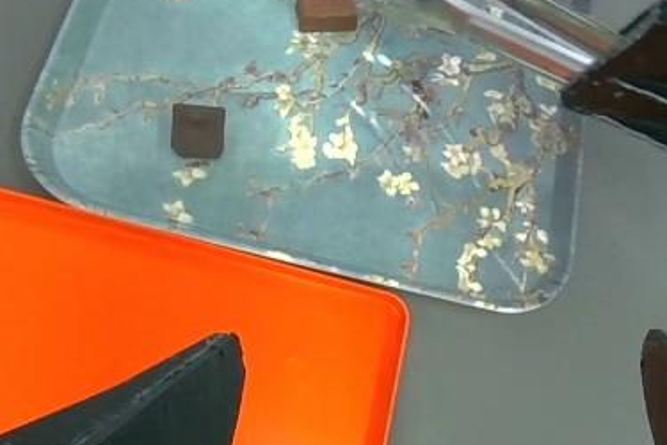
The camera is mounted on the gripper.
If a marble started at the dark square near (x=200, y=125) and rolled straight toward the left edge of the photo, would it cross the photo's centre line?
no
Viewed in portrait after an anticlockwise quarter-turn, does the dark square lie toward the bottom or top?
bottom
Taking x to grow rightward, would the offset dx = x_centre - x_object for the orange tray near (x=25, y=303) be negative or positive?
positive
